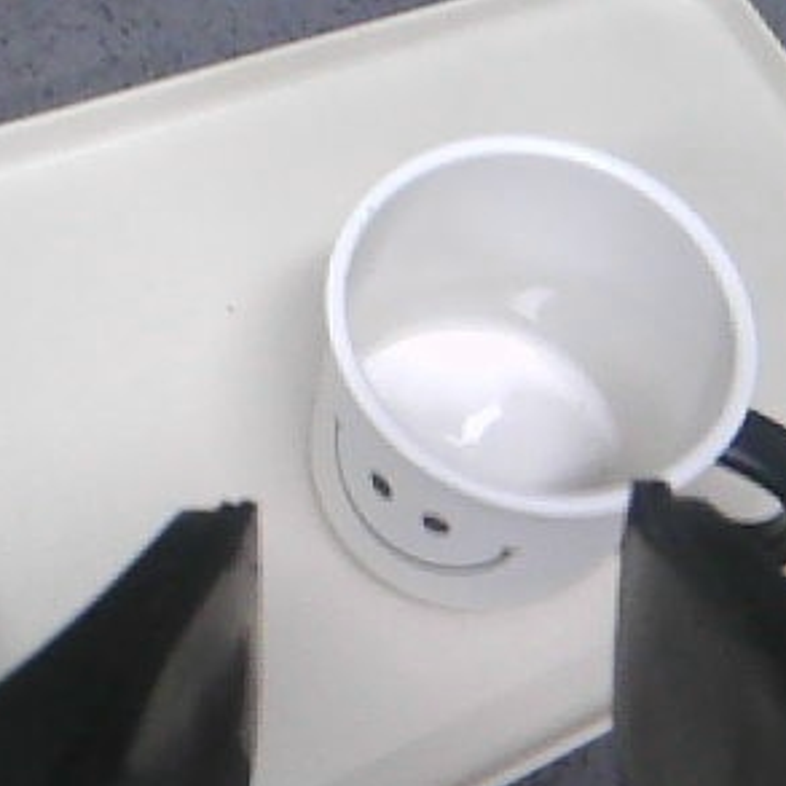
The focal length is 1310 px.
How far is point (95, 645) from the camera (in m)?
0.089
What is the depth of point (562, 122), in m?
0.421
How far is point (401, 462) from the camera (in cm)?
26.3
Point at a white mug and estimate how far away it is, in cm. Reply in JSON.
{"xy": [543, 339], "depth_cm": 35.4}
